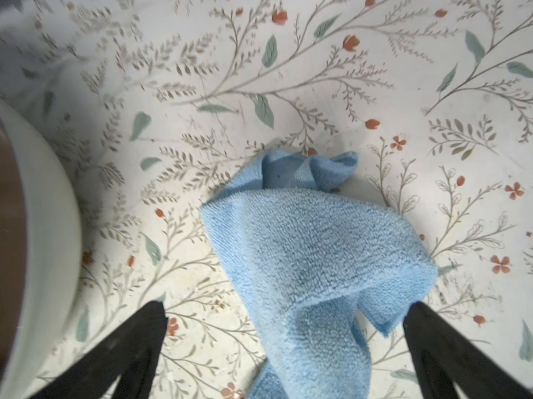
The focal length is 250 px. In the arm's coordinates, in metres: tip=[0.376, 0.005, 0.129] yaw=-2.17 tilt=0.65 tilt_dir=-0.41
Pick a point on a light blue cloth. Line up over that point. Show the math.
Light blue cloth: at (317, 254)
Where the gripper would land: (302, 284)
Offset right in the picture ≈ 0.009 m
Offset up in the picture ≈ 0.016 m
Picture right, in the arm's axes = (cos(yaw), sin(yaw)) = (cos(-2.17), sin(-2.17)) = (-0.564, -0.826)
Picture up, in the arm's axes = (-sin(yaw), cos(yaw)) = (0.826, -0.564)
Move = offset right × picture right + offset up × picture up = 0.009 × (-0.564, -0.826) + 0.016 × (0.826, -0.564) = (0.008, -0.016) m
New position = tip + move = (0.376, 0.005) + (0.008, -0.016) = (0.384, -0.011) m
Length of the move = √(0.008² + (-0.016)²) = 0.018 m
Lined up to begin with (within 0.02 m)? 0.018 < 0.02, so yes
